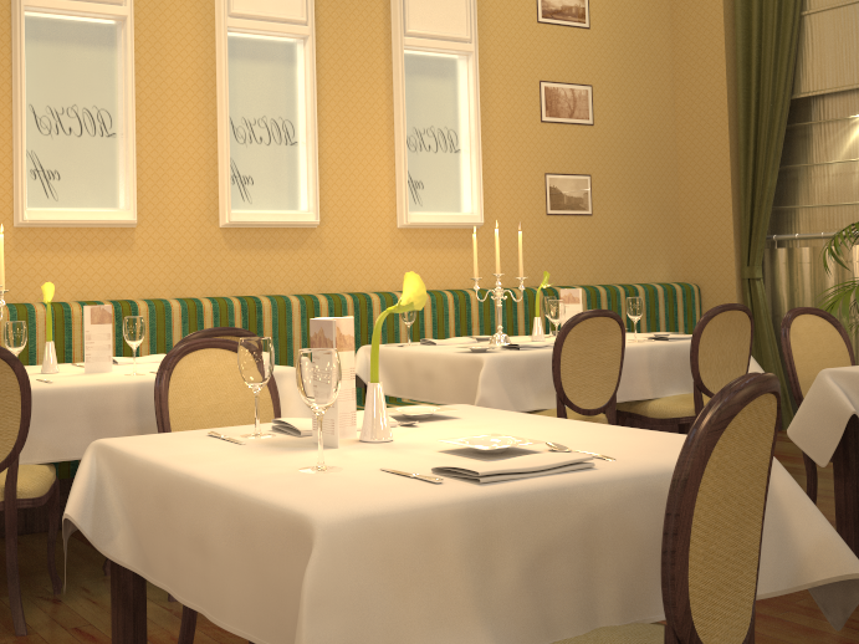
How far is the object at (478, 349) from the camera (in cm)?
517.7
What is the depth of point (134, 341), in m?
4.313
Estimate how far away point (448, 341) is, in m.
5.819
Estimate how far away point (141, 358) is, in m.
4.994
